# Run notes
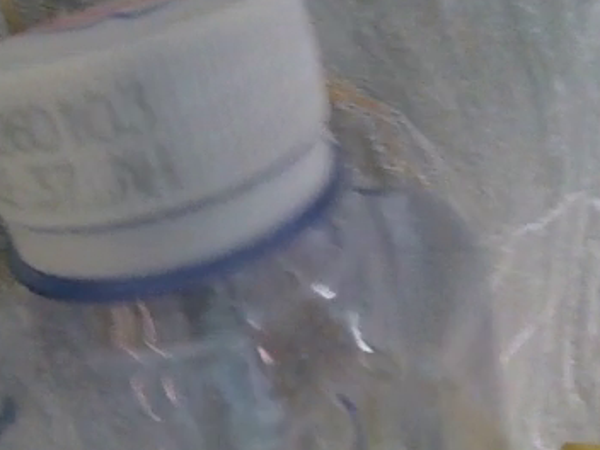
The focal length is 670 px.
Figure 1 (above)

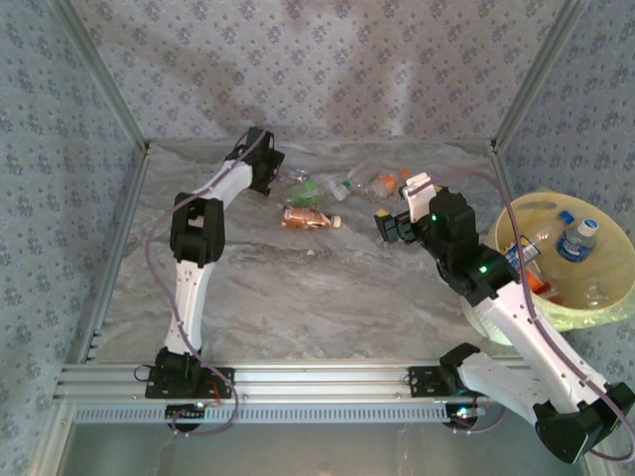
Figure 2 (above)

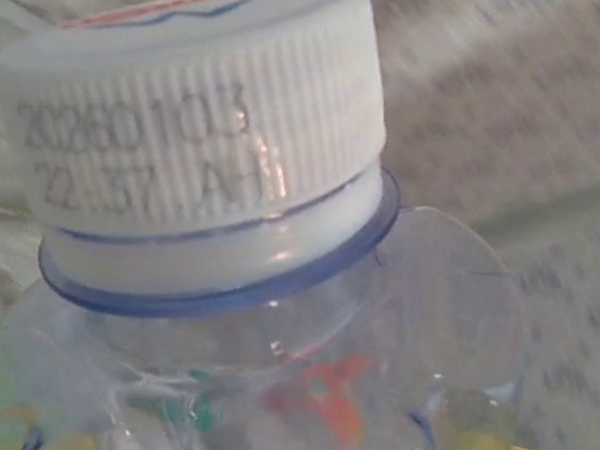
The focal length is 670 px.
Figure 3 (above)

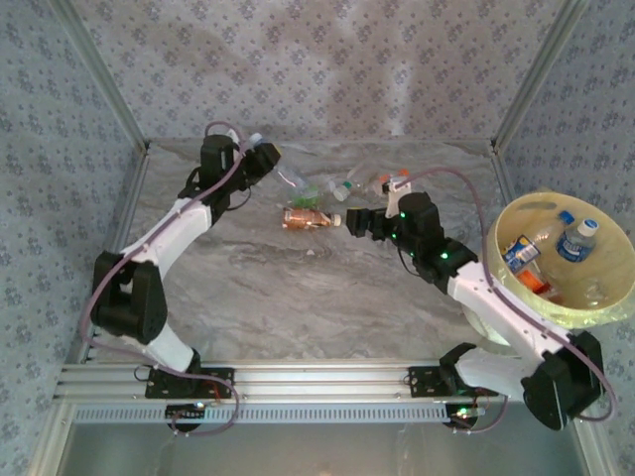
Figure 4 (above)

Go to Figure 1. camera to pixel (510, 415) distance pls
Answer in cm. 17.2 centimetres.
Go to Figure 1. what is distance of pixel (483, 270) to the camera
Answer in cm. 14.9 centimetres.
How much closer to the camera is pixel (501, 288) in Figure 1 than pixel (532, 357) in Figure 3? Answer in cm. 64.2 centimetres.
